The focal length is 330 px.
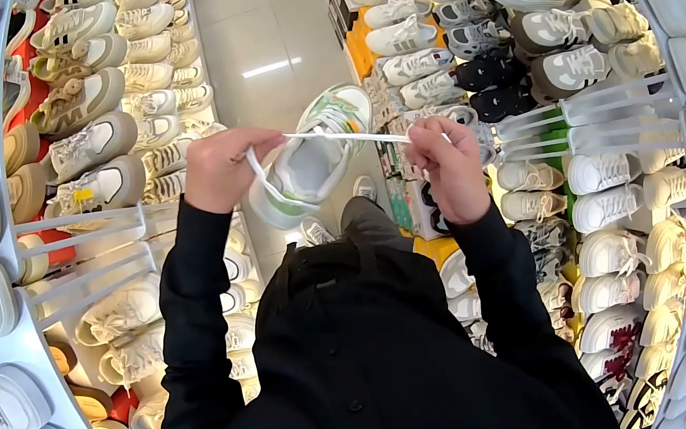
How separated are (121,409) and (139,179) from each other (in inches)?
19.60

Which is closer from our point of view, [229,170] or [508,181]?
[229,170]

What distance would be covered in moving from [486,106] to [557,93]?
298 millimetres

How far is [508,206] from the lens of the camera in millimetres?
903

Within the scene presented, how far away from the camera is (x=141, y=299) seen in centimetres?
47.8

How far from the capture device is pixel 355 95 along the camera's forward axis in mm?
442

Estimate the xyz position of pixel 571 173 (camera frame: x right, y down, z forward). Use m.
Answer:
(0.499, -0.104, 0.575)

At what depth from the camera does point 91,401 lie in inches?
16.11

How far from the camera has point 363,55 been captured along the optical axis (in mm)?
1133

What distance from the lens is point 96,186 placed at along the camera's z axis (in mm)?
456

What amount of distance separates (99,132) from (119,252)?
9.46 inches

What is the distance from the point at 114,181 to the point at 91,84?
0.680 ft

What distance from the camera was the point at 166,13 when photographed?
0.76 metres

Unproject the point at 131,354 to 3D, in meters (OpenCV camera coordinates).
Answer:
(-0.384, 0.249, 0.460)

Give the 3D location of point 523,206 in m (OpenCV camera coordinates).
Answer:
(0.547, -0.036, 0.875)

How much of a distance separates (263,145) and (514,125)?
2.720 feet

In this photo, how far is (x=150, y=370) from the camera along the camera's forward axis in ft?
1.57

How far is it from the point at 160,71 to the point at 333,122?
0.72 meters

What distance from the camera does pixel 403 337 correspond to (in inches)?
12.18
